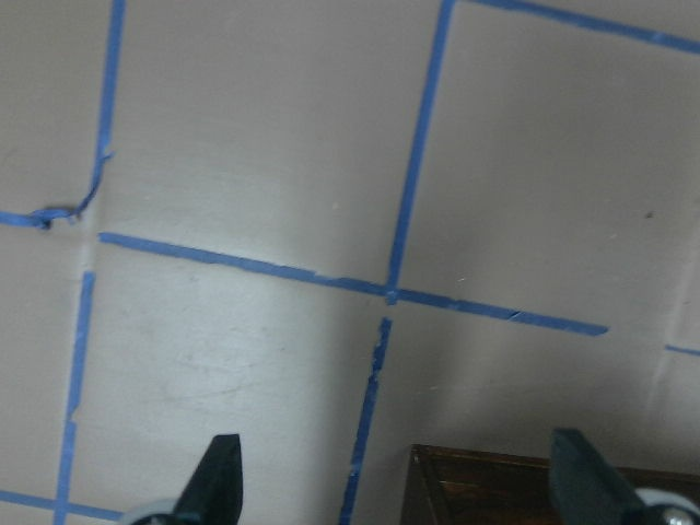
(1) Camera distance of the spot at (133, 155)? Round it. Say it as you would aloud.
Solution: Forty centimetres.
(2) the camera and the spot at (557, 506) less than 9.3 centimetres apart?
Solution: No.
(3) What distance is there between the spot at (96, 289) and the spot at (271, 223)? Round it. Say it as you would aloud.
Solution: Fifteen centimetres.
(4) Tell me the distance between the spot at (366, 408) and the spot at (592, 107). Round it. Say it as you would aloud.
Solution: Thirty-one centimetres.
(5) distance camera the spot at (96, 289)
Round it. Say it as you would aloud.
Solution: Forty-one centimetres.
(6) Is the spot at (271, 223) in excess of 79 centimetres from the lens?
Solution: No.
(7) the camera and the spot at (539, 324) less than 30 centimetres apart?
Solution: No.
